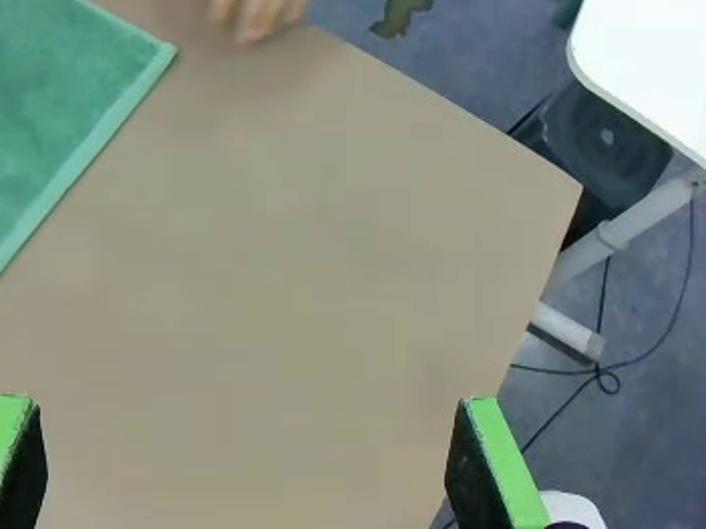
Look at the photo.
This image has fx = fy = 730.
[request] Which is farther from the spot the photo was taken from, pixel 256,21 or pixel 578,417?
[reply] pixel 578,417
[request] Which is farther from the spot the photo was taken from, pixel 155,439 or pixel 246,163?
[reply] pixel 246,163
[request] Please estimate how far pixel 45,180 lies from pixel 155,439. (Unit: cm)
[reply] 26.0
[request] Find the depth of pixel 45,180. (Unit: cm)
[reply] 63.2
